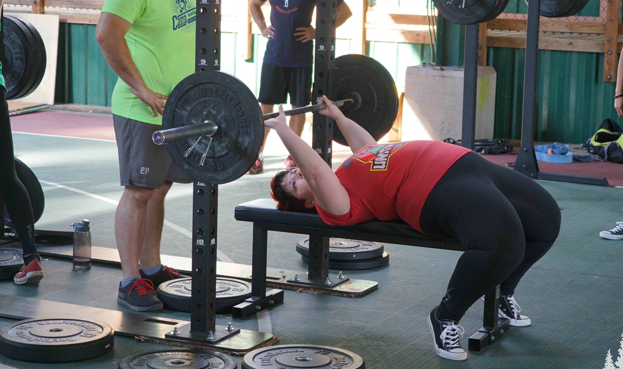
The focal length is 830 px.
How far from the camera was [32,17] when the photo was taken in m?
8.87

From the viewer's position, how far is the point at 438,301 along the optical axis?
335cm

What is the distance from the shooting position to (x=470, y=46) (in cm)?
508

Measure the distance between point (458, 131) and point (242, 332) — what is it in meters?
4.18

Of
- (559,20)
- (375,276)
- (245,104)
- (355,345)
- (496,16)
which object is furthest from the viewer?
(559,20)

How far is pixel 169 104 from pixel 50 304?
103 cm

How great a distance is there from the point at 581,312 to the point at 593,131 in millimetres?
4264

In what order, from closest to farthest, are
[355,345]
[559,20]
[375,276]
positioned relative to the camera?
[355,345] < [375,276] < [559,20]

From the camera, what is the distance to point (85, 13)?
28.7ft

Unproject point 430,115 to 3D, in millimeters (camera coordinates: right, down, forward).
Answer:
(982, -568, 6857)

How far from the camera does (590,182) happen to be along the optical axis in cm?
575

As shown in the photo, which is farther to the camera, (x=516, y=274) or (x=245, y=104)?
(x=516, y=274)

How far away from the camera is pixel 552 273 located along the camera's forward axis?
3.70m

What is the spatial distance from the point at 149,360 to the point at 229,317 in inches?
24.3

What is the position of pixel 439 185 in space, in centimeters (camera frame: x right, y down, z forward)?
(40, 0, 263)

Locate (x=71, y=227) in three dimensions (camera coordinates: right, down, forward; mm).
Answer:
(-1241, 222, 4386)

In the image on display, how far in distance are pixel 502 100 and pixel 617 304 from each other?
428cm

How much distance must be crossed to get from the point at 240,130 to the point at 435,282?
1531mm

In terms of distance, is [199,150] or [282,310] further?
[282,310]

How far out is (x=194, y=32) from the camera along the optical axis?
3.07 meters

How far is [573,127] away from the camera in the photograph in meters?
7.16

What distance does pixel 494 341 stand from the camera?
2895 mm

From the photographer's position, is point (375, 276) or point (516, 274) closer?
point (516, 274)
